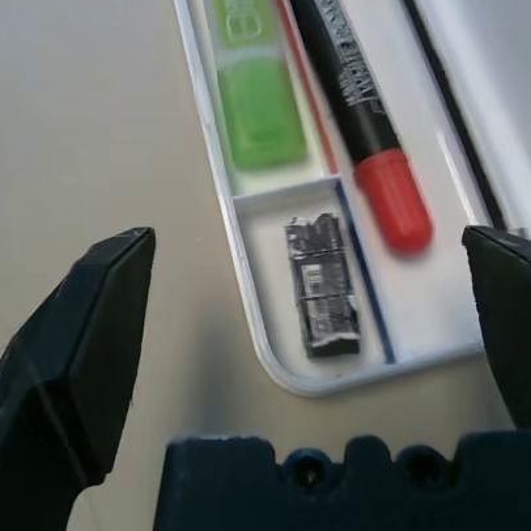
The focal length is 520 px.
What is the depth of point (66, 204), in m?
0.173
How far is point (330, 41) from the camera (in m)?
0.181
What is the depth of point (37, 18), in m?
0.200
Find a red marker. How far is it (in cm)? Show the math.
Position in the image: (383, 170)
Endpoints: (331, 107), (376, 89)
Apparent size = √((376 - 331)² + (107 - 89)²) = 48 px
True size ≈ 1.6 cm
Depth = focal length × true size / apparent size = 520 × 1.6 / 48 = 17.3 cm
